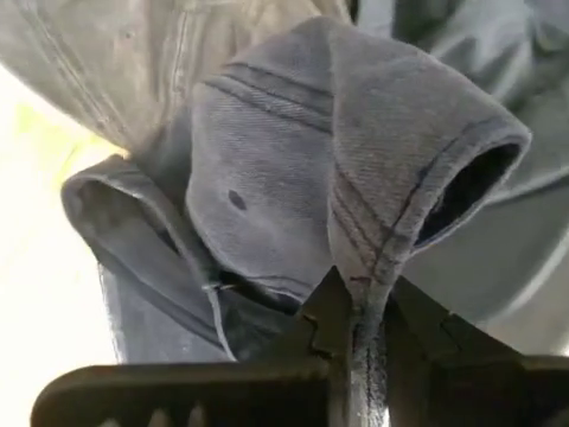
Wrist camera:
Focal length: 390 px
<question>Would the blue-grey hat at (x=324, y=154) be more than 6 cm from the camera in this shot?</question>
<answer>yes</answer>
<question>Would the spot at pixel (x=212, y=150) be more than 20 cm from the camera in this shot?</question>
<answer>no</answer>
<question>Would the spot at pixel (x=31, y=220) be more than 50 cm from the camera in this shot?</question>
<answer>no</answer>
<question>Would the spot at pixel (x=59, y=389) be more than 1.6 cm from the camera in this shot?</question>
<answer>yes</answer>
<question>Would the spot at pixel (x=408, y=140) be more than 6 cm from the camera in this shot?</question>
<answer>yes</answer>
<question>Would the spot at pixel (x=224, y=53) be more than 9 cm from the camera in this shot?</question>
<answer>yes</answer>
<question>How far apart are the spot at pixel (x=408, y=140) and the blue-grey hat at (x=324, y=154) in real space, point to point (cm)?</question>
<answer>3.2 cm</answer>
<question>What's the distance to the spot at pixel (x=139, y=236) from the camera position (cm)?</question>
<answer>19.0 cm</answer>
